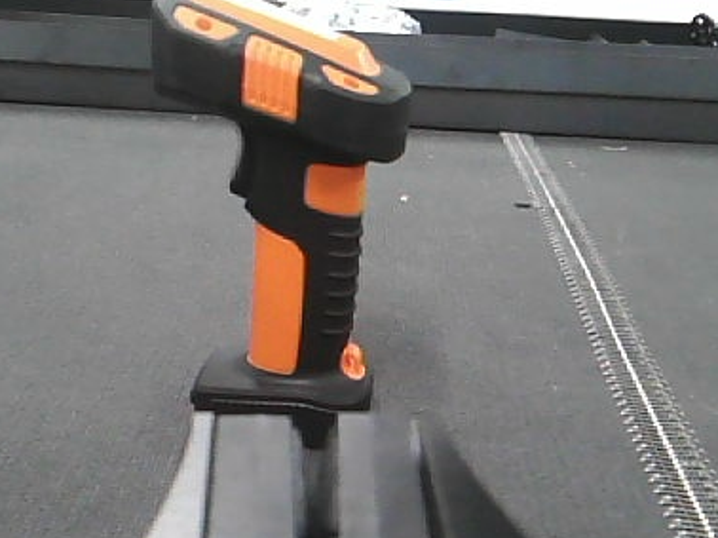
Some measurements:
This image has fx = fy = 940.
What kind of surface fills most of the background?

A dark grey, fabric-like surface

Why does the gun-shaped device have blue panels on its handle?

The panels on its handle are orange, not blue.

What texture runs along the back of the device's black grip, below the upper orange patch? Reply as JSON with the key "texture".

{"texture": "horizontal ridges"}

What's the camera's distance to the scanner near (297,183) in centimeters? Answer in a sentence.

The scanner near (297,183) sits 37.1 centimeters from the camera.

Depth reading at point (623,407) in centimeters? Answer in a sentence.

From the lens, point (623,407) is about 45.7 centimeters away.

